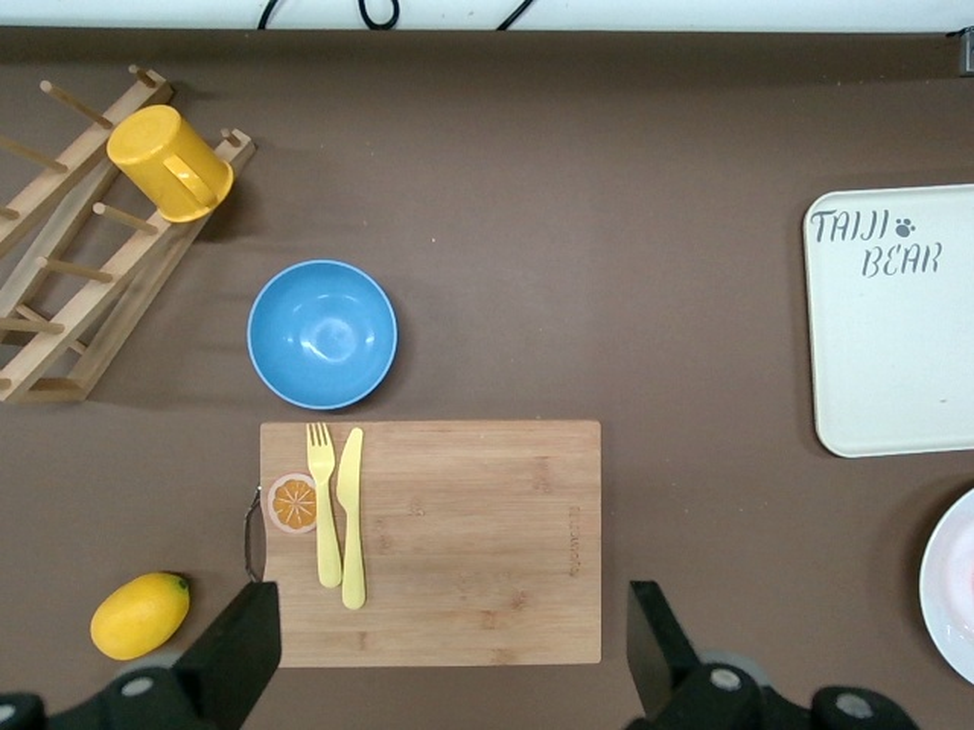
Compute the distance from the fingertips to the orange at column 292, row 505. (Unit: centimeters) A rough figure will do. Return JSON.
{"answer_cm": 44}
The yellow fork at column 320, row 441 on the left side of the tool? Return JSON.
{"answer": true}
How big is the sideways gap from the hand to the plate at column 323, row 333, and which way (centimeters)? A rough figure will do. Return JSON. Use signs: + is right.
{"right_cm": -15}
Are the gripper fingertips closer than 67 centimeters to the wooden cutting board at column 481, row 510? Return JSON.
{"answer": true}
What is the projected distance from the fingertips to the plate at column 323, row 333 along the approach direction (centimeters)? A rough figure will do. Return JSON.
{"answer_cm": 41}
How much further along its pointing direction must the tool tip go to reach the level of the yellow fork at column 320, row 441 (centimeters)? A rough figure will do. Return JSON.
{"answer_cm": 40}
